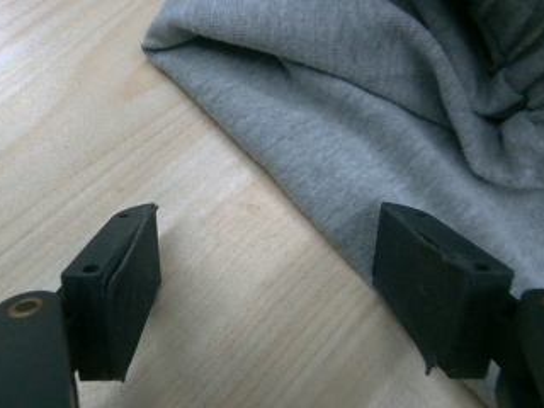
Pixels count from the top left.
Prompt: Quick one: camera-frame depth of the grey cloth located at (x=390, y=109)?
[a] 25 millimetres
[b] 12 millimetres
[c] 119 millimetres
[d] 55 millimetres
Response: [c] 119 millimetres

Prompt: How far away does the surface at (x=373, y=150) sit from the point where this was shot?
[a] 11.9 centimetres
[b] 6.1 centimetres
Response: [a] 11.9 centimetres

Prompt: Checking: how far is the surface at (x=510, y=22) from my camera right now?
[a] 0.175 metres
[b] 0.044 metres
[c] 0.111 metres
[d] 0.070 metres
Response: [c] 0.111 metres

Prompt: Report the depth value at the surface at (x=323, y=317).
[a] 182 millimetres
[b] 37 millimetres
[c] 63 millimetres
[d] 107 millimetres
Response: [d] 107 millimetres

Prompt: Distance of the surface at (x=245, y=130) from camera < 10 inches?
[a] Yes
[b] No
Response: [a] Yes

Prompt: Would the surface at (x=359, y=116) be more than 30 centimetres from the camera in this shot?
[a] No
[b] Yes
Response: [a] No

